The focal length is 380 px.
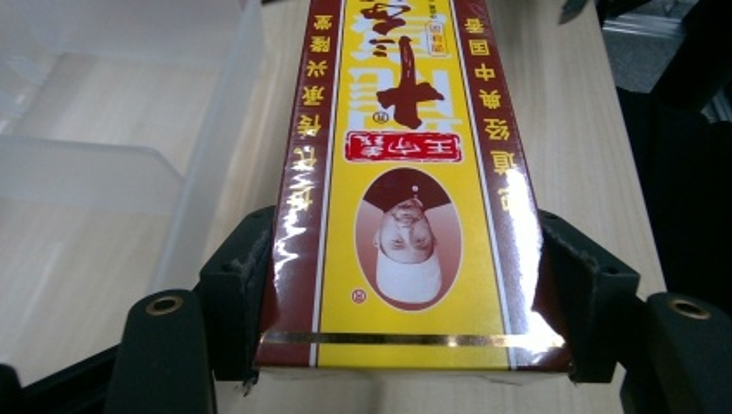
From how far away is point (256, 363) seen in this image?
0.217 feet

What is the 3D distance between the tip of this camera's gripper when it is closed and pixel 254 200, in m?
0.107

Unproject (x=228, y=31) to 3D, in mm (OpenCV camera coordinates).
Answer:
(-79, -101, 215)

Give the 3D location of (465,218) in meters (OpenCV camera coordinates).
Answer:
(0.020, 0.002, 0.076)

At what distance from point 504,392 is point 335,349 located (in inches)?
5.03

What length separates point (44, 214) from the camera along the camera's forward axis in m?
0.185

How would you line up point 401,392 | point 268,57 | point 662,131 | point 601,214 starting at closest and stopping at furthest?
point 401,392 → point 601,214 → point 268,57 → point 662,131

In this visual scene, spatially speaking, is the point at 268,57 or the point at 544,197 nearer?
the point at 544,197

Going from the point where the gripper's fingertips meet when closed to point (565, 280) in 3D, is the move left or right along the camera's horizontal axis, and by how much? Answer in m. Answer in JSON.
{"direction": "right", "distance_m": 0.029}

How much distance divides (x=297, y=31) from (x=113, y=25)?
0.108m

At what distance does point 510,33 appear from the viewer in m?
0.264

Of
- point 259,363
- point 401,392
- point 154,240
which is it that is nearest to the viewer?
point 259,363

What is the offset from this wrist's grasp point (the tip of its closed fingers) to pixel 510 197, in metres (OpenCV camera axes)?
(0.021, -0.010, -0.034)

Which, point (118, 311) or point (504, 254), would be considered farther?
point (118, 311)

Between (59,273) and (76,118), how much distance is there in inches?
3.66

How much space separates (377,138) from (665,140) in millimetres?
352

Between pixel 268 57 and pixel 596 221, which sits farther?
pixel 268 57

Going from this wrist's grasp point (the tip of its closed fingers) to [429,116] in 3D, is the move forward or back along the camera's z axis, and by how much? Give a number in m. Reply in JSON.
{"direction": "back", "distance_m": 0.025}

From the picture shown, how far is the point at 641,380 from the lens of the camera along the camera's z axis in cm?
6.3

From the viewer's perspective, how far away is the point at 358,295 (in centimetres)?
7.0

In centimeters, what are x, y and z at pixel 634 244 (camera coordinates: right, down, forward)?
(14.1, 1.9, 19.5)

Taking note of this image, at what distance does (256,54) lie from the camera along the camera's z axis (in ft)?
0.728

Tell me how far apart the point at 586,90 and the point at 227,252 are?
0.256 meters

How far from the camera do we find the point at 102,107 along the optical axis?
0.216 m

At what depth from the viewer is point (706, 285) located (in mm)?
276

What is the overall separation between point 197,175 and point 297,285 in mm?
97

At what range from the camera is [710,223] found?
292mm
